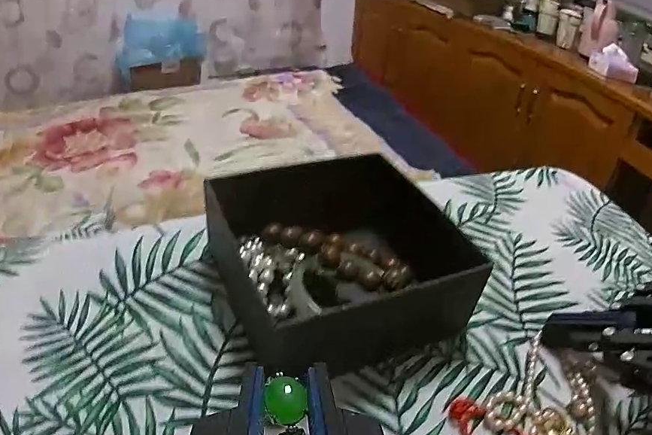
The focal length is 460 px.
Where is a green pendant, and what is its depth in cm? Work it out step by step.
Position in the image: (285, 400)
Opposite edges: (282, 425), (287, 377)
Size in pixels = √((287 - 282)² + (425 - 377)²) = 48 px
Real size ≈ 1.3 cm
Distance from the camera = focal length × real size / size in pixels = 460 × 1.3 / 48 = 12.5 cm
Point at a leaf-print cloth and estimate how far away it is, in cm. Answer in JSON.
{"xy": [63, 363], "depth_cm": 23.7}
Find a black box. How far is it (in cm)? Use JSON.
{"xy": [344, 193], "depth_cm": 32.3}
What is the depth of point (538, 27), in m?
1.477
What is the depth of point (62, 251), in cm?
30.1
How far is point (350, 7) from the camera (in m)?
2.065
